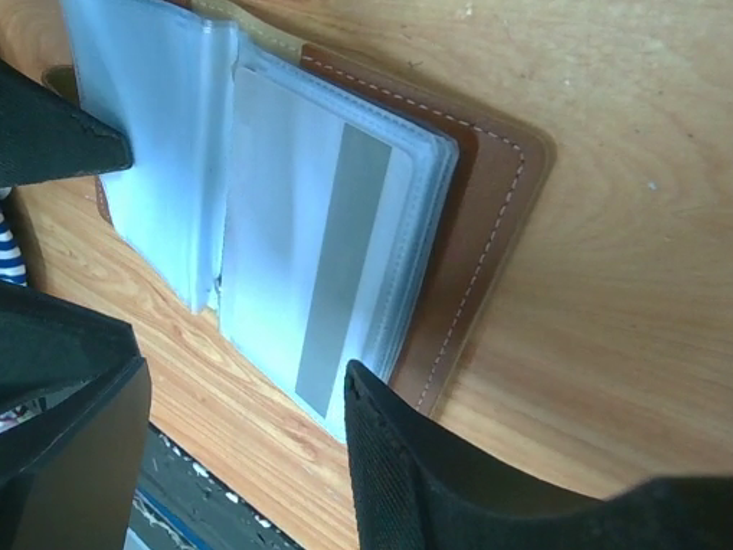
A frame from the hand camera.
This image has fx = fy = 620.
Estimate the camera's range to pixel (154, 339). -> 25.9 cm, roughly.
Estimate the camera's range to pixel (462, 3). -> 11.9 cm, roughly.
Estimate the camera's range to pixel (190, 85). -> 16.1 cm, roughly.
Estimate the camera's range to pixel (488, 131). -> 12.5 cm, roughly.
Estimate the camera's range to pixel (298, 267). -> 16.0 cm, roughly.
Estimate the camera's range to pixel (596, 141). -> 11.4 cm, roughly.
